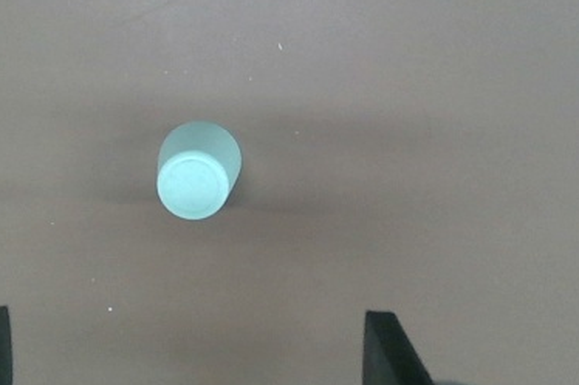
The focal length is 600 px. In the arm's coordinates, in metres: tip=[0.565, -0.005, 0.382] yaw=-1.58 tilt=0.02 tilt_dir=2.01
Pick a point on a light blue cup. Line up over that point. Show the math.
Light blue cup: pixel (200, 160)
Where the gripper would land: (225, 119)
Error right in the image ≈ -0.018 m
Error up in the image ≈ -0.018 m
Image right, in the arm's axes = (cos(yaw), sin(yaw)) = (cos(-1.58), sin(-1.58)) = (-0.009, -1.000)
Image up, in the arm's axes = (-sin(yaw), cos(yaw)) = (1.000, -0.009)
Move = error right * image right + error up * image up = -0.018 * (-0.009, -1.000) + (-0.018) * (1.000, -0.009) = (-0.018, 0.018) m
Goal = tip + move = (0.565, -0.005) + (-0.018, 0.018) = (0.547, 0.013) m
Distance to move = sqrt((-0.018)^2 + 0.018^2) = 0.025 m
Lined up to begin with (within 0.02 m)? 0.025 >= 0.02, so no
